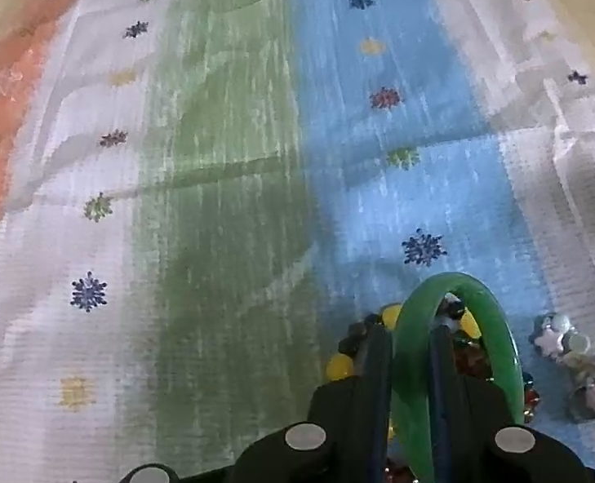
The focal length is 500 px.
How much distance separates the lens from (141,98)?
1.131ft

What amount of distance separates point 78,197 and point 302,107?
15.8cm

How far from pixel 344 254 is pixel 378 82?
0.133m

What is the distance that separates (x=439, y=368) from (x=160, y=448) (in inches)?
6.57

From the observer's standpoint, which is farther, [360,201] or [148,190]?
[148,190]

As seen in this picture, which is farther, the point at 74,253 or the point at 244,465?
the point at 74,253

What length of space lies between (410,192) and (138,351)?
0.560ft

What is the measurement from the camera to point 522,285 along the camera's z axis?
0.238m

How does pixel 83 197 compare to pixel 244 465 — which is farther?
pixel 83 197

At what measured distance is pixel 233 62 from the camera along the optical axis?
1.159 feet

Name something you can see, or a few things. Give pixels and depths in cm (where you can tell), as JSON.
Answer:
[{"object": "striped cloth", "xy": [235, 131], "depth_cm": 31.8}, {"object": "green bangle", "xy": [504, 336]}]

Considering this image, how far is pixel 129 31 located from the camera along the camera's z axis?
1.273 ft

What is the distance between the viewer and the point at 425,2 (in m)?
0.367

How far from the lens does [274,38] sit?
1.188ft

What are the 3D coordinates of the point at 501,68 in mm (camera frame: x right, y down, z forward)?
(140, -123, 318)

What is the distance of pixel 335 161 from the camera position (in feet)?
0.966

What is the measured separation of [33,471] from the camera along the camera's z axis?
8.35 inches

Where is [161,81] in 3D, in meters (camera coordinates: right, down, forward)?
(-0.105, -0.116, 0.351)
